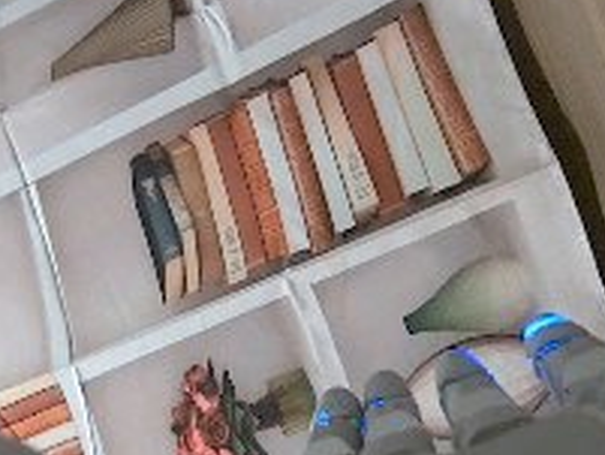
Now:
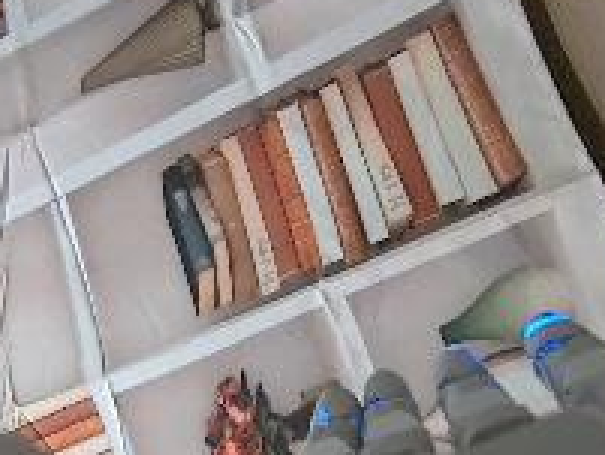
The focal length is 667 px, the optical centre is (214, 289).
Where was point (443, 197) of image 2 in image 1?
[408, 187]
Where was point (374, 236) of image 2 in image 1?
[341, 225]
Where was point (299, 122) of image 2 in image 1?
[268, 111]
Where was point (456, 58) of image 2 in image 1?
[422, 49]
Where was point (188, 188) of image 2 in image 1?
[157, 176]
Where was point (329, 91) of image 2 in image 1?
[298, 80]
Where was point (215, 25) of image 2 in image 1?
[185, 13]
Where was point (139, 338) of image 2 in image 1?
[107, 327]
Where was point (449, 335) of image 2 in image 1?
[413, 324]
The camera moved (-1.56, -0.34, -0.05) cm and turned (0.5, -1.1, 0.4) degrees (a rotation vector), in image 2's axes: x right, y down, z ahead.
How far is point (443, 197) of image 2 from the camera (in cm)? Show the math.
In image 1: (408, 187)
Lens distortion: small, but non-square pixels can throw off triangulation
Depth by eye ≈ 46.9 cm
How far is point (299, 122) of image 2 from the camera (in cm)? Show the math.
In image 1: (268, 111)
Lens distortion: small, but non-square pixels can throw off triangulation
Depth by eye ≈ 52.0 cm
